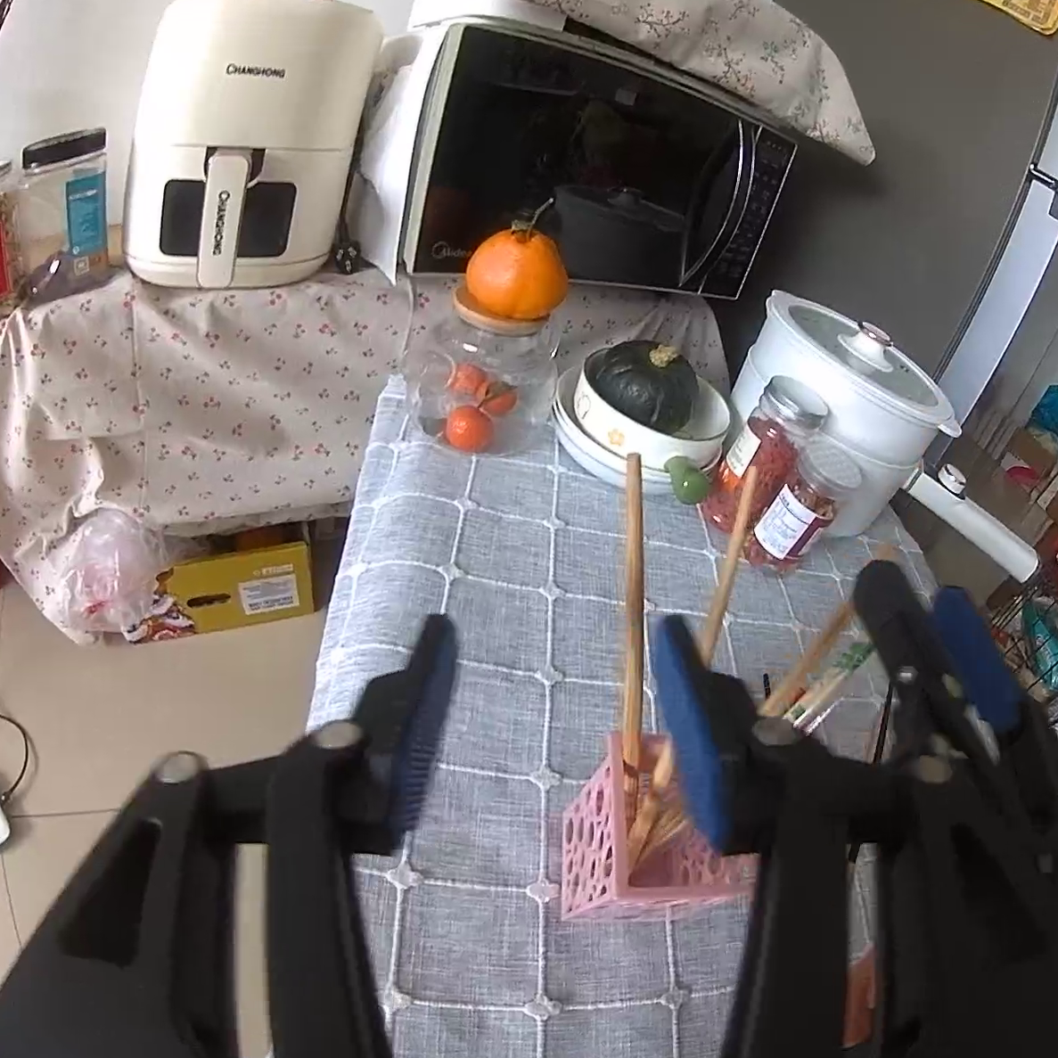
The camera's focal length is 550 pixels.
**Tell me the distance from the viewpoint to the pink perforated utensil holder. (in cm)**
16.3 centimetres

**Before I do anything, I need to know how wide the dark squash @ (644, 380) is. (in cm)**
10.2 centimetres

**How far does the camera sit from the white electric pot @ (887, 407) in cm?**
41.1 centimetres

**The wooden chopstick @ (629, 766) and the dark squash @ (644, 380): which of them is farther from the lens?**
The dark squash

